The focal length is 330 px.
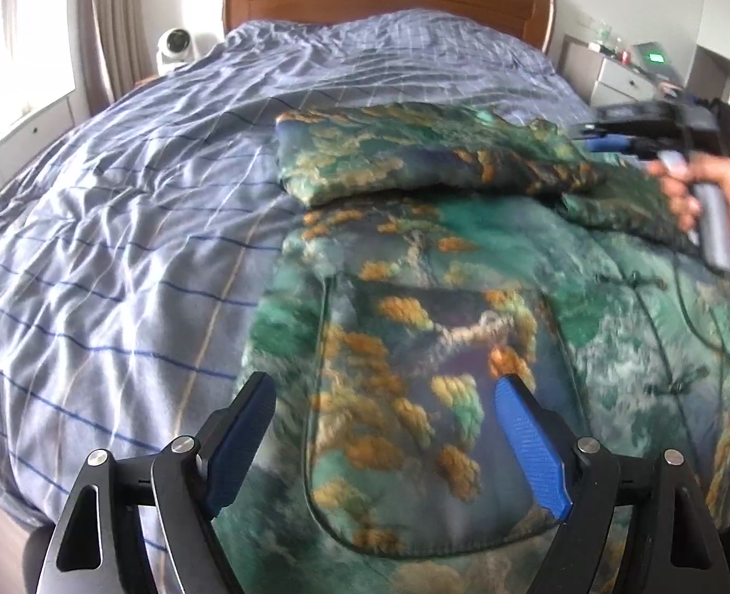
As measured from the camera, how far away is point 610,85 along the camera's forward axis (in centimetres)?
108.8

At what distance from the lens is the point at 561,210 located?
272 mm

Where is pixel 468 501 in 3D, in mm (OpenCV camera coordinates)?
(44, 90, 120)

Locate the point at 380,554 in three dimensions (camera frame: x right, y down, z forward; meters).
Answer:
(0.005, 0.105, 0.104)

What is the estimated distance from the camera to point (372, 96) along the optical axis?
517 mm

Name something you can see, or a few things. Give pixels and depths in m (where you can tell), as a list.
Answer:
- white dresser (626, 78): 1.017 m
- green padded jacket (440, 337): 0.174 m
- thin cable (698, 331)
- blue striped bed cover (120, 256): 0.241 m

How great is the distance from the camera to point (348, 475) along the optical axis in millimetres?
125

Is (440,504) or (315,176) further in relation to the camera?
(315,176)

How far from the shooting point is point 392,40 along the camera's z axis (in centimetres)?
107.9

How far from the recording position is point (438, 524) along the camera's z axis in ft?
0.372

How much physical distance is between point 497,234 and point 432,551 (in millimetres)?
217

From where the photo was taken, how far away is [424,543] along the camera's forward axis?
10.8 centimetres

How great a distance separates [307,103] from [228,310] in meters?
0.395

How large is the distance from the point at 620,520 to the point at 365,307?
195mm

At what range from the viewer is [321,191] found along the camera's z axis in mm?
249

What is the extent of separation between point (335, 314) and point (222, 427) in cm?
10.3

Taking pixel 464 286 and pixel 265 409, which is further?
pixel 464 286

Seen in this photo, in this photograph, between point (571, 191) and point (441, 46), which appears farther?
point (441, 46)
